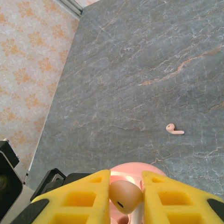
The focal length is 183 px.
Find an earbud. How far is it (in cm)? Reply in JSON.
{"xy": [124, 195], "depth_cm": 8.8}
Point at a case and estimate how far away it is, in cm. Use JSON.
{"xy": [132, 168], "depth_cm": 11.7}
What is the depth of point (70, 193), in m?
0.07
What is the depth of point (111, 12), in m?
0.56
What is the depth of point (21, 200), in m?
0.15
